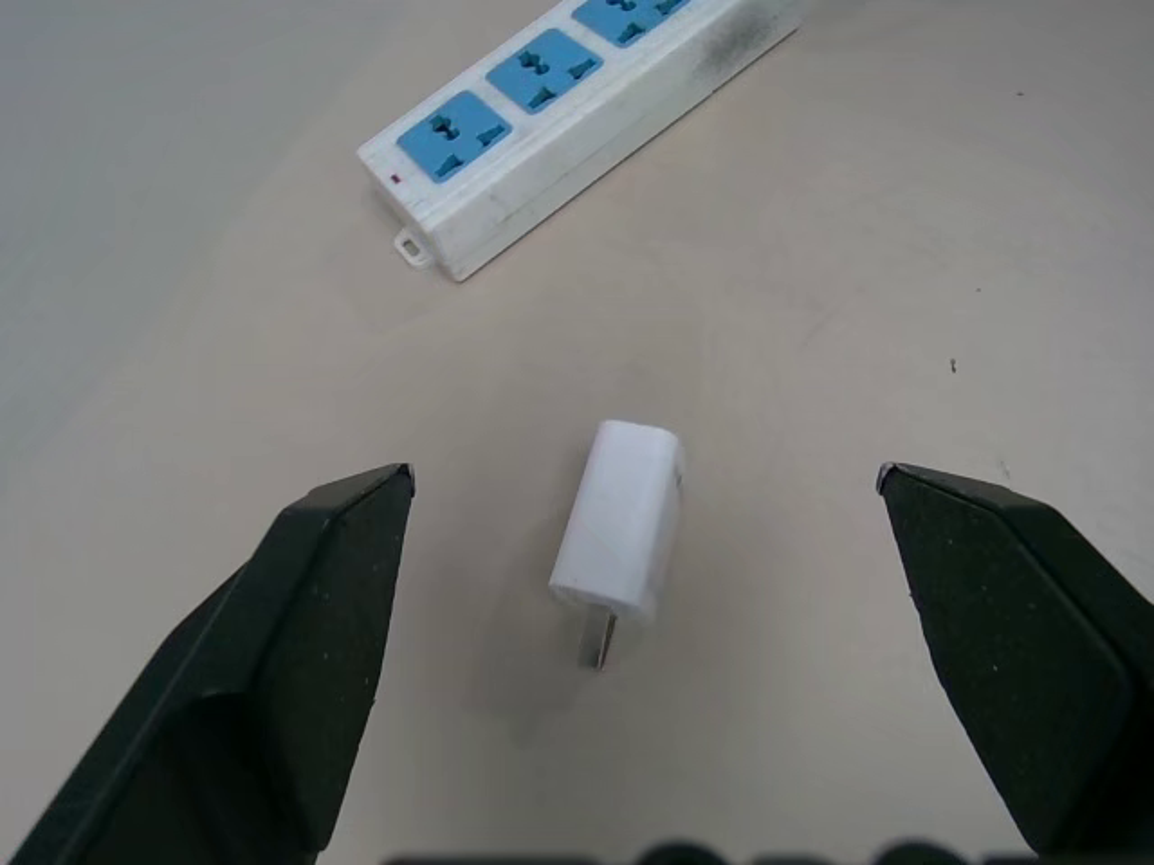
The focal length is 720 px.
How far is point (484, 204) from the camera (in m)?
0.24
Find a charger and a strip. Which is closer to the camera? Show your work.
Charger: pixel (622, 516), depth ≈ 17.0 cm
Strip: pixel (568, 118), depth ≈ 24.3 cm
Comparison: 17.0 < 24.3
Answer: charger
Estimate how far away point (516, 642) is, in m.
0.19
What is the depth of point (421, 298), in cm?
25.3
